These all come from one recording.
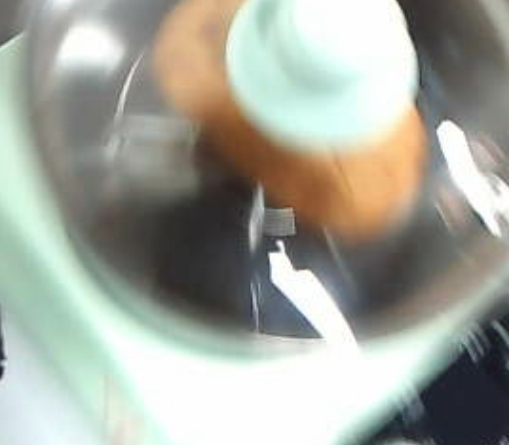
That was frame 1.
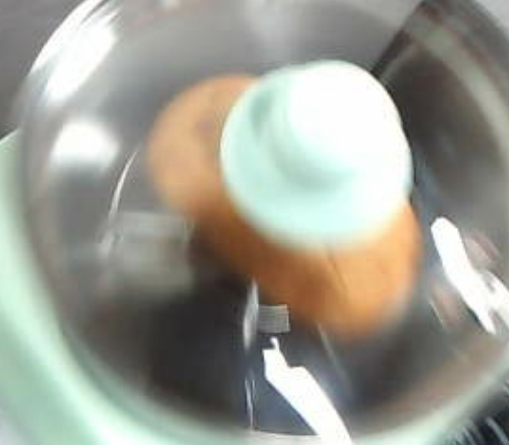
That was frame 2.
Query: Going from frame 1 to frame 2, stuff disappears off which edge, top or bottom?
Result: Bottom.
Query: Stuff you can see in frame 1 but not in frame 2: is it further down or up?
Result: Down.
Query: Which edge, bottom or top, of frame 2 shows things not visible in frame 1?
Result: Top.
